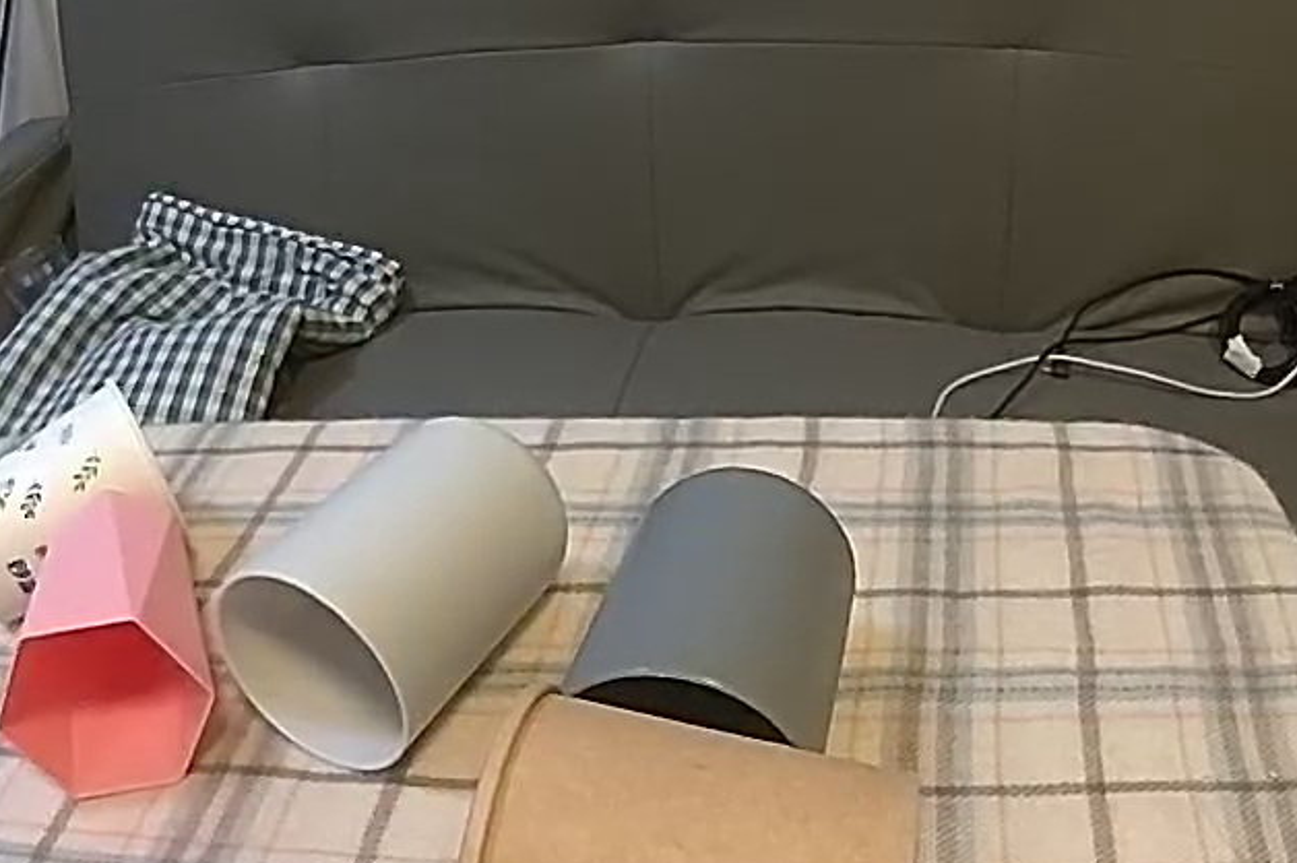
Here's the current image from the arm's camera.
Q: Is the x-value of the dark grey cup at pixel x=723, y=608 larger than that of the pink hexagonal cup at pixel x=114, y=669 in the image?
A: yes
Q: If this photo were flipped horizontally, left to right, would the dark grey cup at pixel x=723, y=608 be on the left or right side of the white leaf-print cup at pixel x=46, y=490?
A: left
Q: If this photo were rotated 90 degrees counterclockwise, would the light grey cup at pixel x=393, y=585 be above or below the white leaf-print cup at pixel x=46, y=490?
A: above
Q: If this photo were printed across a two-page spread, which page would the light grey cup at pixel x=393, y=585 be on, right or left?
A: left
